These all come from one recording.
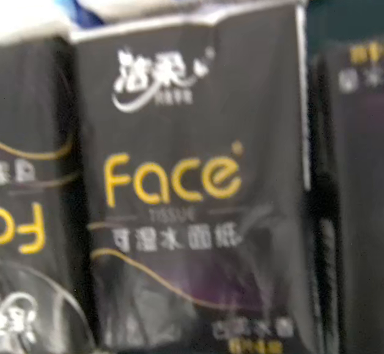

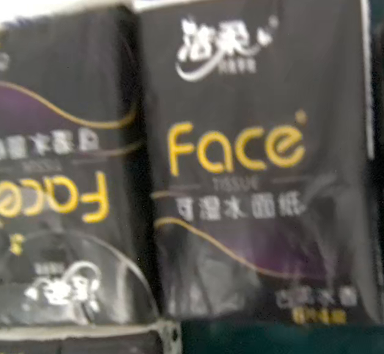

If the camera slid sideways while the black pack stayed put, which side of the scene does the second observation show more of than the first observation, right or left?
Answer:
left
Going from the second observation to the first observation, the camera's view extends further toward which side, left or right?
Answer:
right
